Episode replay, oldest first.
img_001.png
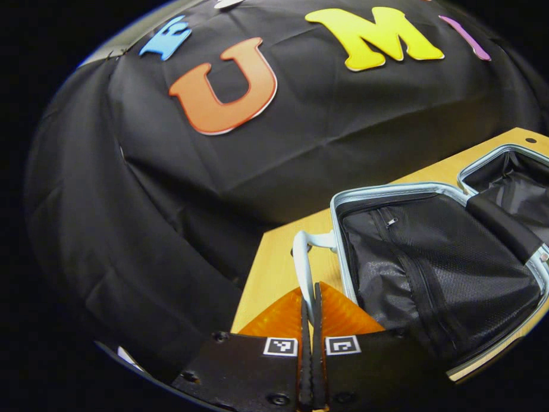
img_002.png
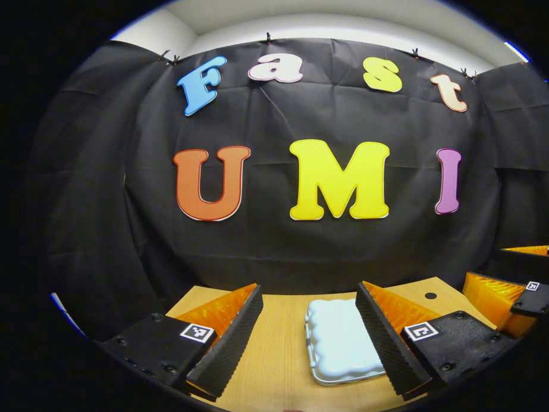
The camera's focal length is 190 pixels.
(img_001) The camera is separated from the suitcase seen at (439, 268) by 15.1 cm.
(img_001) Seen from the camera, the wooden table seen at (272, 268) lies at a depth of 40.0 cm.
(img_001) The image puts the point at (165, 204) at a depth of 53.2 cm.
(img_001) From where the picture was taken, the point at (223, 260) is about 63.8 cm away.
